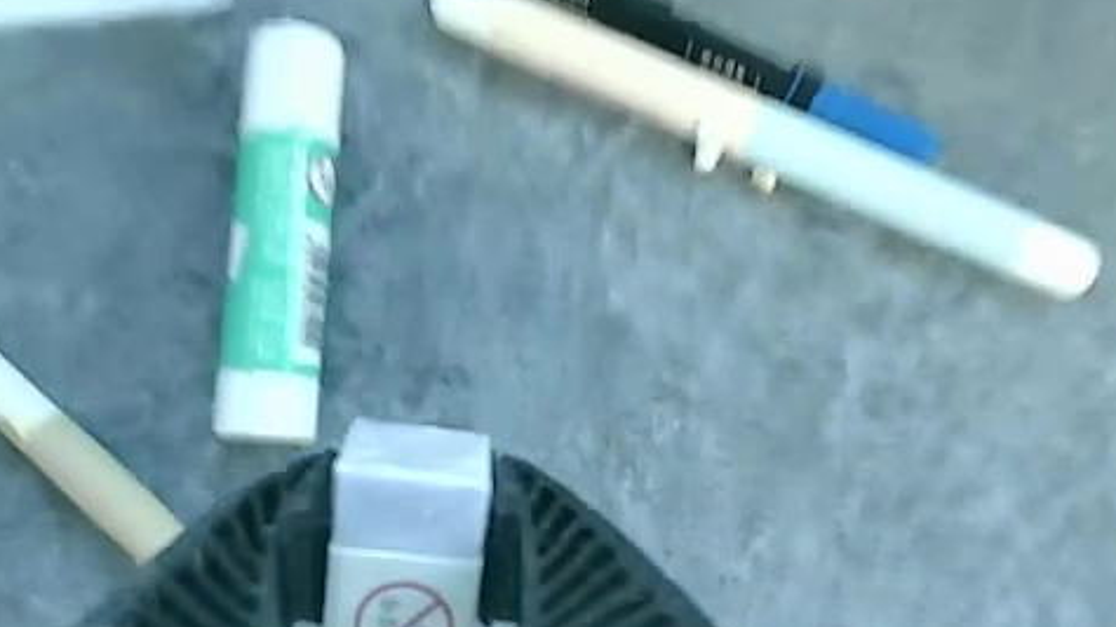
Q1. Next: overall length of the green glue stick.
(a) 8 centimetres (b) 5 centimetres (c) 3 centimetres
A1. a

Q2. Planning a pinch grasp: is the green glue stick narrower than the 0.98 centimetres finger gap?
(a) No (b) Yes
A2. a

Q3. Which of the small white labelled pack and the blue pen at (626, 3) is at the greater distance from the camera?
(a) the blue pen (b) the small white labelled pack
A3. a

